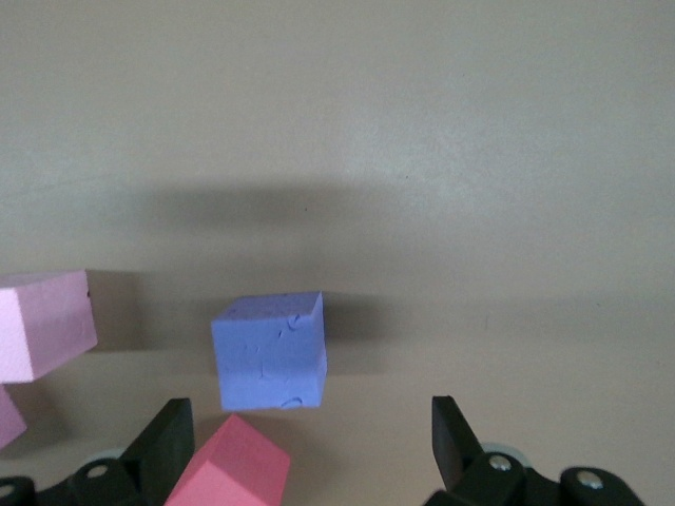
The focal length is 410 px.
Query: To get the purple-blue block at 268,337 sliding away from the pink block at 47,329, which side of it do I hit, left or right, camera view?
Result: Left.
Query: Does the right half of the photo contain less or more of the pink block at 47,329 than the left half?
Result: Less.
